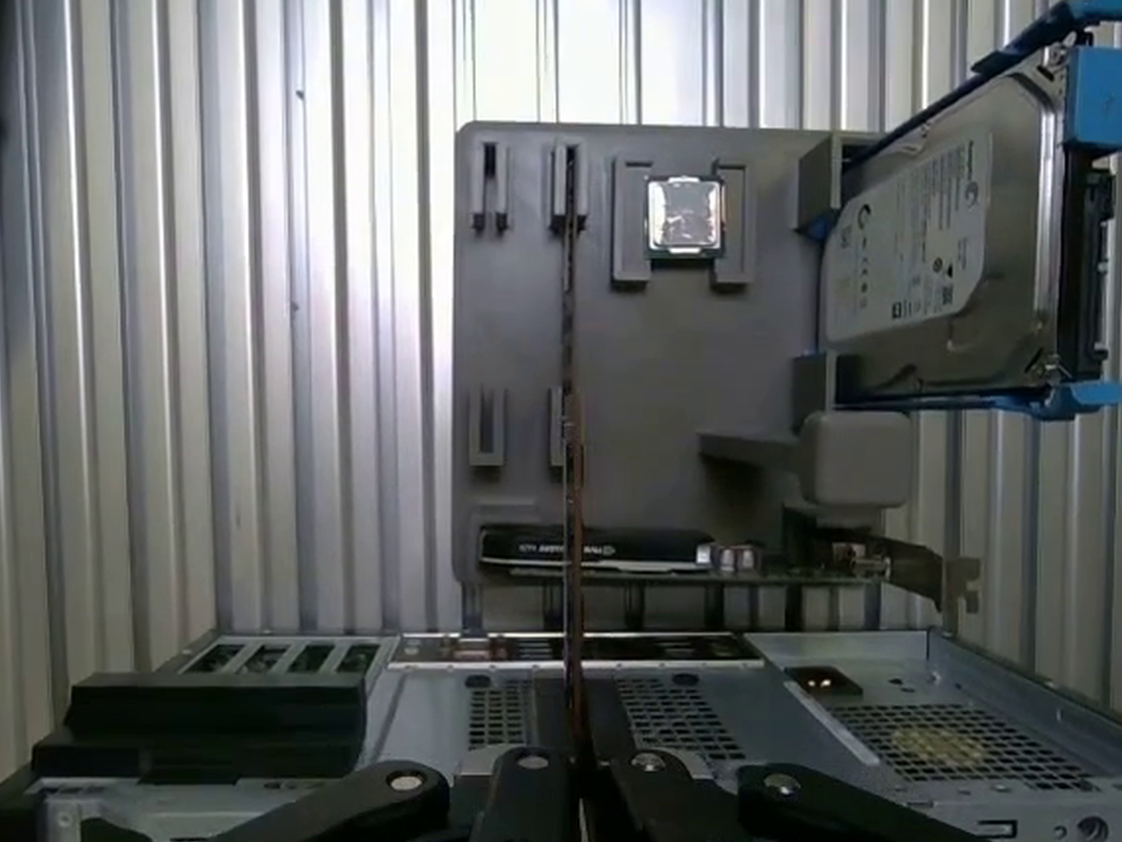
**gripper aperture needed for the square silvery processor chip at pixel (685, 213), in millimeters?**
Approximately 34 millimeters.

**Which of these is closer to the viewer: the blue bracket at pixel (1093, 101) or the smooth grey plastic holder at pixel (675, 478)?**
The blue bracket.

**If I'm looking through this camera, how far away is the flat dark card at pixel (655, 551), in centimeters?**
Approximately 29.7 centimeters.

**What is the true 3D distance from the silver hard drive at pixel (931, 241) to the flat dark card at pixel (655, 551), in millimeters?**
Approximately 148 millimeters.

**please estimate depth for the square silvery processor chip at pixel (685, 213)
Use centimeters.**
Approximately 34.8 centimeters.

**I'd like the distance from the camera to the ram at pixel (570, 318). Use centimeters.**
Approximately 35.2 centimeters.

